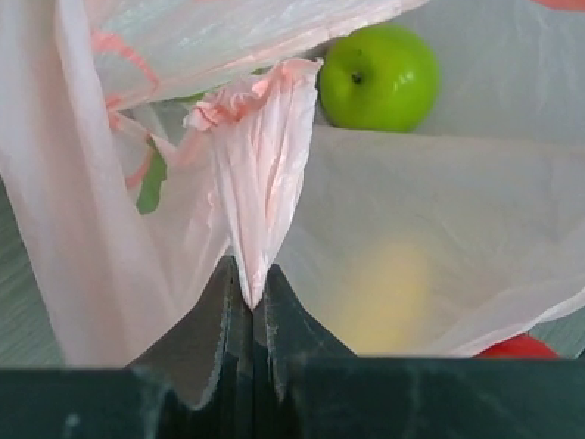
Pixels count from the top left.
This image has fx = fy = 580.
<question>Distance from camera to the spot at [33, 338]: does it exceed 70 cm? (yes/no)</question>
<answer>No</answer>
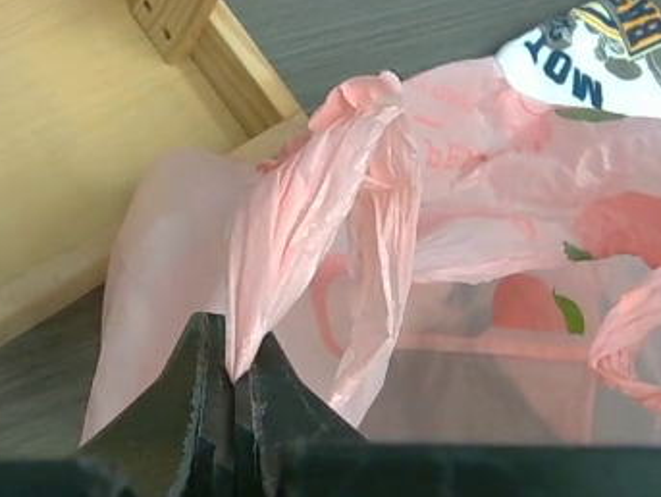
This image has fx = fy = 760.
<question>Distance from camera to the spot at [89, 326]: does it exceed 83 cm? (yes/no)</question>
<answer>No</answer>
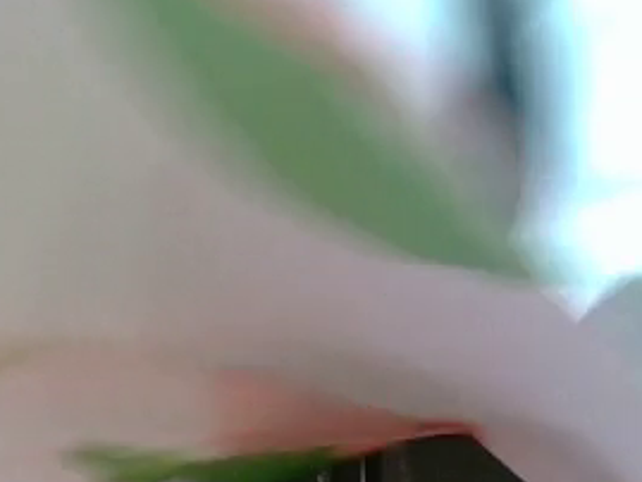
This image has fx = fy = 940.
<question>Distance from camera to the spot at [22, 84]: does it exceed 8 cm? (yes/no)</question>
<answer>Yes</answer>
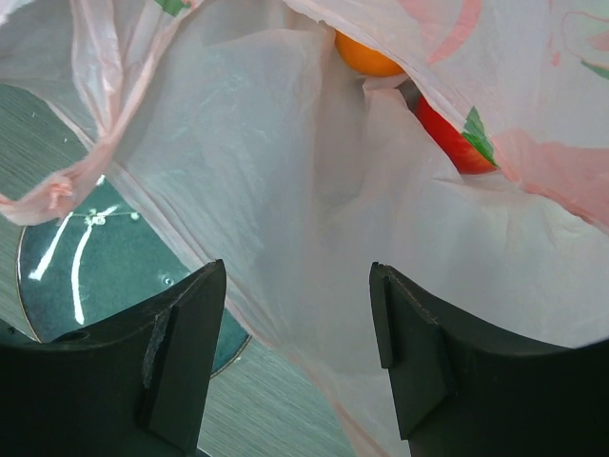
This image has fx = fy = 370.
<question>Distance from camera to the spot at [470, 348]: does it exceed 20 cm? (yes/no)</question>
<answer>No</answer>
